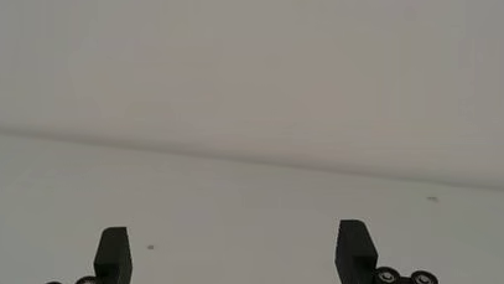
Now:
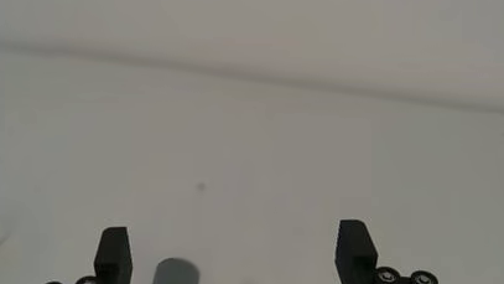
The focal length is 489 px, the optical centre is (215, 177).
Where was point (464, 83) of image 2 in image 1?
[415, 134]
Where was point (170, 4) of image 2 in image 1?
[142, 60]
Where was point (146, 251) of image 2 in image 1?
out of view
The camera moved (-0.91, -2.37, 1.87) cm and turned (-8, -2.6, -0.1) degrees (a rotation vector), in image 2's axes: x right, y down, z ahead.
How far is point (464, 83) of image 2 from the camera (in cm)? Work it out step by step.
In image 1: (415, 134)
Lens distortion: small
With the camera's turn undone = (415, 134) rotated by (8, 2.6, 0.1) degrees = (446, 63)
Shift in y = 63 - 83 = -20 px
Pixels from centre = 63 - 177 = -114 px
Depth = (focal length * move down - pixels from centre * move ahead) / shift = (489 * (-2.37) - (-114) * 1.87) / (-20) = (-1158.93 - (-213.18)) / (-20) = -945.75 / (-20) = 47.3 cm
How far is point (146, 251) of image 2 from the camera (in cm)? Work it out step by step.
In image 1: out of view, so can't triangulate
Depth: about 36.1 cm
